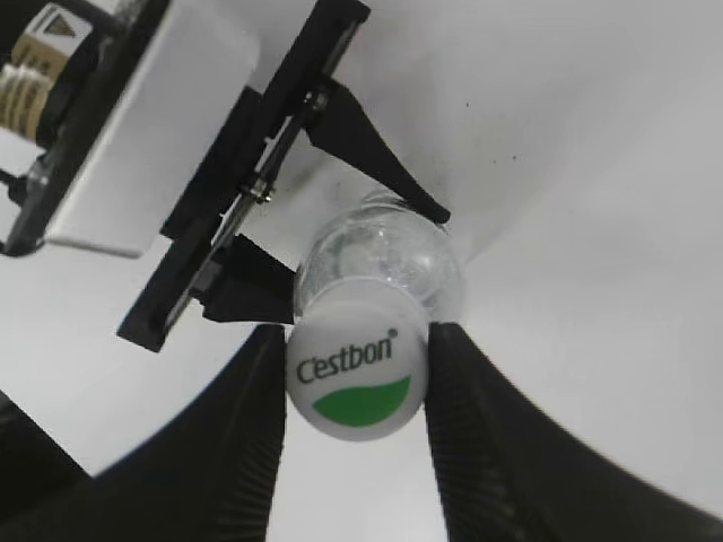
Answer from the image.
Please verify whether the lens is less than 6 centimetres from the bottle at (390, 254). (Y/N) N.
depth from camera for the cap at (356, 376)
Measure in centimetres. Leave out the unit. 11.2
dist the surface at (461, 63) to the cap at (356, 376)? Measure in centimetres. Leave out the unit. 20.9
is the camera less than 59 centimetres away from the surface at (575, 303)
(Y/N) Y.
